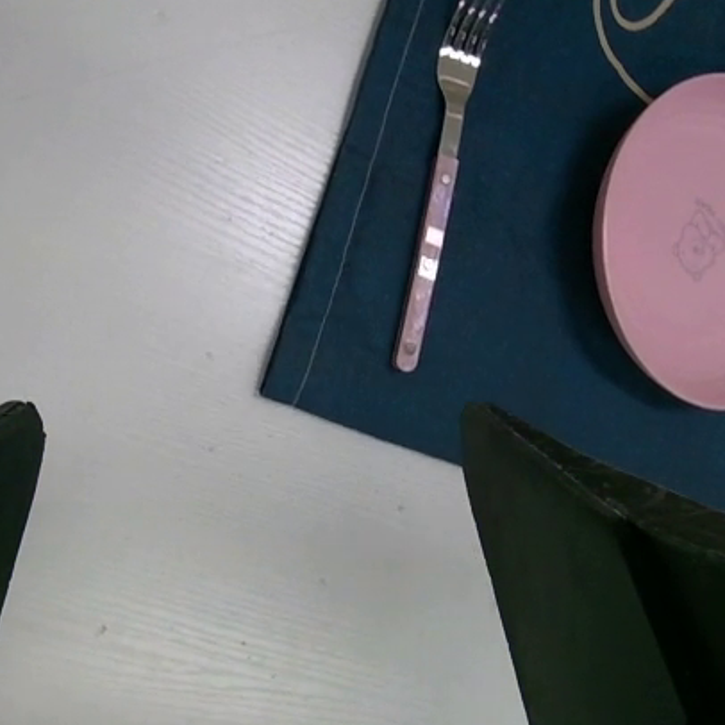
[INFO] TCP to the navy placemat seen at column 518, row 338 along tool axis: 16.8 cm
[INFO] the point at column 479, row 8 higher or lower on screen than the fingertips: Higher
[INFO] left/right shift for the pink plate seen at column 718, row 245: Right by 28.5 cm
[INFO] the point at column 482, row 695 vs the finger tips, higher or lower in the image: Lower
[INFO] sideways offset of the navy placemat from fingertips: Right by 14.4 cm
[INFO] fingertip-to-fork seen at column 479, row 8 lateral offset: Right by 11.8 cm
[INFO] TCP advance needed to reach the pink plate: 23.8 cm
